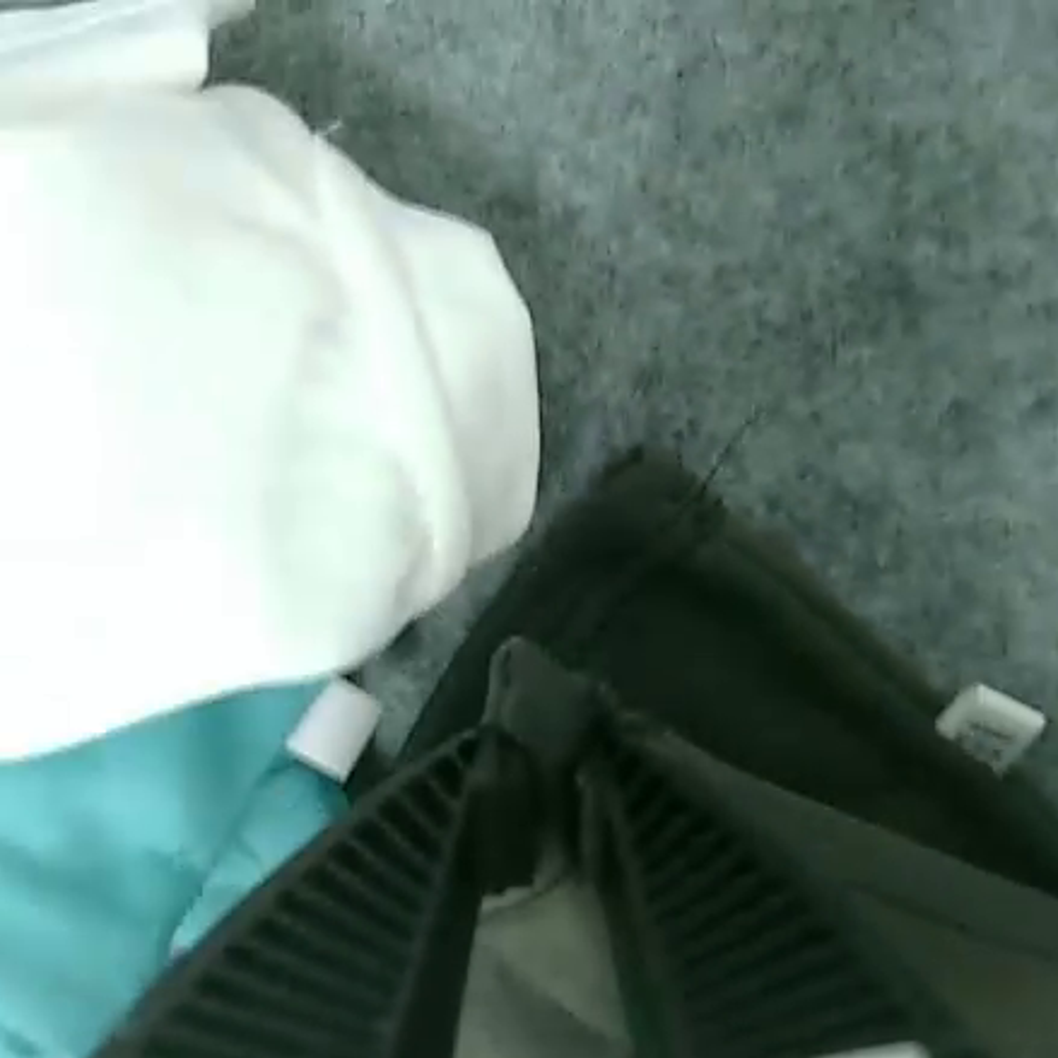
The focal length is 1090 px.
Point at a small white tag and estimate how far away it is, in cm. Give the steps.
Pixel: (989, 724)
Opposite edges: (954, 699), (1028, 749)
Size in pixels = sqrt((1028 - 954)^2 + (749 - 699)^2) = 89 px
Physical size: about 1.7 cm
Distance from the camera = focal length * physical size / size in pixels = 1090 * 1.7 / 89 = 20.8 cm
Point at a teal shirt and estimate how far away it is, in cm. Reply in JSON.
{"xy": [6, 917], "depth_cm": 14.1}
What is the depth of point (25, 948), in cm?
14.0
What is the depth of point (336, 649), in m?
0.138
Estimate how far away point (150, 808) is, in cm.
14.8
